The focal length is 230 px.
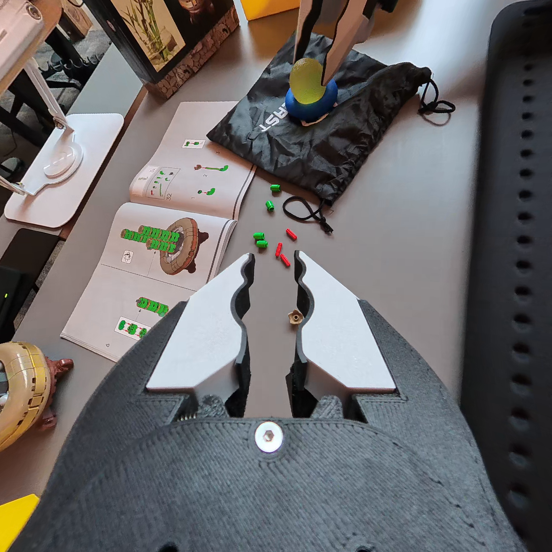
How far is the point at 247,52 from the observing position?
0.38 metres

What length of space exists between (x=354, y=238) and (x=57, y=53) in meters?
2.67

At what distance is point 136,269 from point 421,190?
339 millimetres

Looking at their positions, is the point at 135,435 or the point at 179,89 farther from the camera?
the point at 179,89

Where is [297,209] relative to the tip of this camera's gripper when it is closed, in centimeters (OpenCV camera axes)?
(2.5, -6.2, 11.4)

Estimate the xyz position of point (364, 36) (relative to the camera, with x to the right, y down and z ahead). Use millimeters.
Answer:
(100, -268, 259)

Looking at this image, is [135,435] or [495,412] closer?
[135,435]

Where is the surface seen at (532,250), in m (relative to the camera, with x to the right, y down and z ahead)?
(0.201, -0.020, 0.181)

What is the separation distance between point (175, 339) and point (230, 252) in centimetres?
19.9

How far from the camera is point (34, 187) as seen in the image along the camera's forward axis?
38.8 centimetres

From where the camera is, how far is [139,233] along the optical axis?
301 mm

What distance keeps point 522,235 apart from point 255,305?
236mm

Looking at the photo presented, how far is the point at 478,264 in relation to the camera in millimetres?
196

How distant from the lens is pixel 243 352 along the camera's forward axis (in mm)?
73

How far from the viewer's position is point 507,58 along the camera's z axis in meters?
0.24

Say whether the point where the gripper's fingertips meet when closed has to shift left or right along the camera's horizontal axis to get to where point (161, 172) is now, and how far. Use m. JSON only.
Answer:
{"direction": "left", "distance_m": 0.162}

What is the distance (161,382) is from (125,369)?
1.3 centimetres

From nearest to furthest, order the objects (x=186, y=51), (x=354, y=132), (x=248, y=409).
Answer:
(x=248, y=409) → (x=354, y=132) → (x=186, y=51)

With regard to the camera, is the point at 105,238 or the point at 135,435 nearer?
the point at 135,435

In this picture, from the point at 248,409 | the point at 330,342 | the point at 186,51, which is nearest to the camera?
the point at 330,342

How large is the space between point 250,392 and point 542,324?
0.767ft

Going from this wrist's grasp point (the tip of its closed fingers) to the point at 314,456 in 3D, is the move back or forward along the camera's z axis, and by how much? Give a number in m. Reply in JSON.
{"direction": "back", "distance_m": 0.106}

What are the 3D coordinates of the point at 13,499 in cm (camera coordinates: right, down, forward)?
(-27.0, 23.0, 23.8)

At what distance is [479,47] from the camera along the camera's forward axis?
0.902 ft

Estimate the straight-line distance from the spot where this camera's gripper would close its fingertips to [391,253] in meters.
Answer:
0.14

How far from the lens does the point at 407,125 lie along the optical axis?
0.27m

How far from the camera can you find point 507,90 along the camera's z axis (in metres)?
0.23
